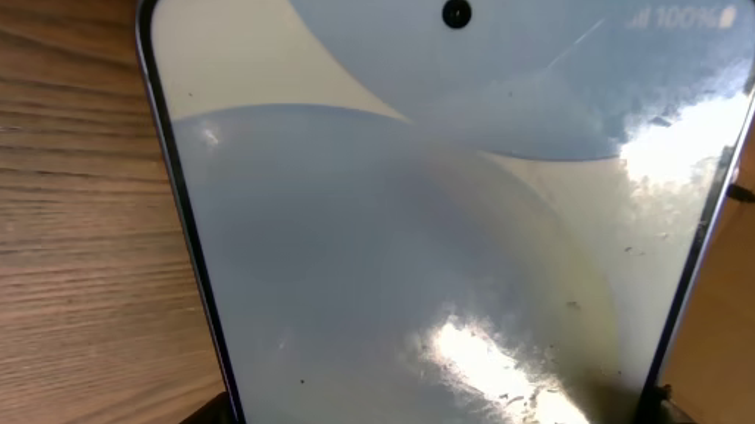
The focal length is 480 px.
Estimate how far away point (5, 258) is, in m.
0.164
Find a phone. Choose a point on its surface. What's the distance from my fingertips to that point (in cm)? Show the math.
Where the fingertips would meet: pixel (414, 420), depth ≈ 9.5 cm
Phone: pixel (452, 146), depth ≈ 6.4 cm
Ahead = object depth − fingertip depth = 6.4 − 9.5 = -3.1 cm
Right of the fingertips ≈ 0.5 cm
Down from the fingertips ≈ -4.8 cm
Total distance = √(ahead² + right² + down²) = √((-3.1)² + 0.5² + (-4.8)²) = 5.7 cm
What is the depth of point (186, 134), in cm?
6.4
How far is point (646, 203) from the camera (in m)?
0.067
